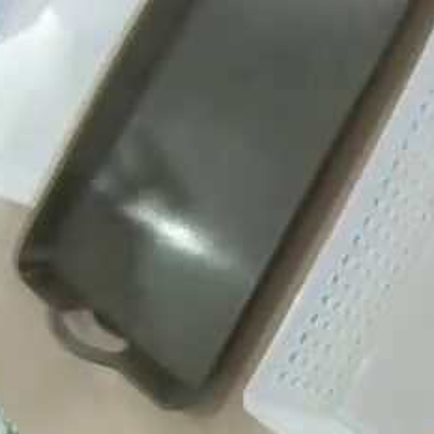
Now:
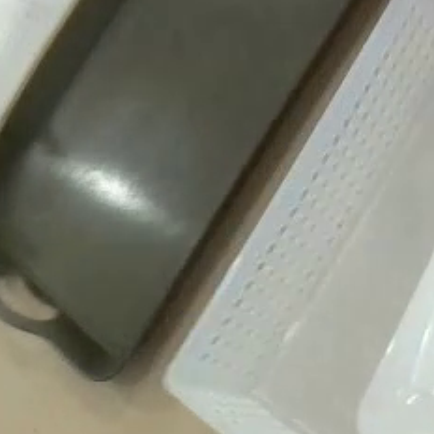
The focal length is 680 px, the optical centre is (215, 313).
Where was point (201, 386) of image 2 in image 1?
[281, 406]
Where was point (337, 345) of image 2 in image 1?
[420, 357]
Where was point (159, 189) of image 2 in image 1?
[227, 212]
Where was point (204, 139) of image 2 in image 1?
[269, 158]
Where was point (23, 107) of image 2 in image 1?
[83, 140]
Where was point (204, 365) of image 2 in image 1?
[285, 385]
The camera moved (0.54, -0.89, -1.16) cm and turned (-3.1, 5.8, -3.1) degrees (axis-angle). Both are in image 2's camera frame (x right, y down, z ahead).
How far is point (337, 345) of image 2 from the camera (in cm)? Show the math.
In image 1: (420, 357)
Lens distortion: too large to triangulate
Estimated depth: about 40.9 cm
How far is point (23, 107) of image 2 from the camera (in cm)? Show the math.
In image 1: (83, 140)
Lens distortion: too large to triangulate
Estimated depth: about 60.6 cm
